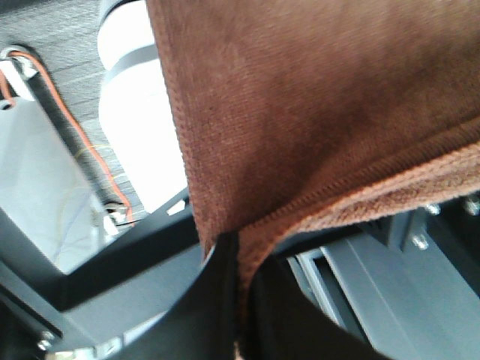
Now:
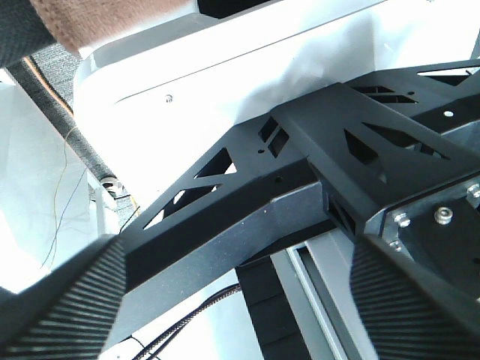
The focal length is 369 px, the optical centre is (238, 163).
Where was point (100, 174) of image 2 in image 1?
[104, 199]
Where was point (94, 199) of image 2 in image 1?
[96, 225]
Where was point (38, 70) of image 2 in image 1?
[57, 90]
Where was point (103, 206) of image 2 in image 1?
[104, 233]
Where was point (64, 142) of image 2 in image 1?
[72, 163]
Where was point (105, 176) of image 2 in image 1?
[108, 202]
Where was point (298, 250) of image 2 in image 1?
[314, 259]
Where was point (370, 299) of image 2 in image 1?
on the gripper
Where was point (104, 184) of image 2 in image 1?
[107, 210]
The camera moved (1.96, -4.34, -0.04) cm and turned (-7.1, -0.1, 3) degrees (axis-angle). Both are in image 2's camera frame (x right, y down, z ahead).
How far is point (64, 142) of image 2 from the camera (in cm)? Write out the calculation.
In image 1: (72, 163)
Lens distortion: small
Corrected for the turn = (72, 163) rotated by (7.1, 0.1, -3) degrees = (71, 126)
Disparity in y = 126 − 142 = -16 px
Pixels from centre = 126 − 163 = -37 px
Depth = (focal length × move down − pixels from centre × move ahead) ÷ disparity = (369 × (-4.34) − (-37) × (-0.04)) ÷ (-16) = (-1601.46 − 1.48) ÷ (-16) = -1602.94 ÷ (-16) = 100.2 cm
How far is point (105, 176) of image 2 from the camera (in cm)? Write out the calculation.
In image 1: (108, 202)
Lens distortion: small
Corrected for the turn = (108, 202) rotated by (7.1, 0.1, -3) degrees = (111, 163)
Disparity in y = 163 − 176 = -13 px
Pixels from centre = 163 − 163 = 0 px
Depth = (focal length × move down − pixels from centre × move ahead) ÷ disparity = (369 × (-4.34) − 0 × (-0.04)) ÷ (-13) = (-1601.46 − 0) ÷ (-13) = -1601.46 ÷ (-13) = 123.2 cm
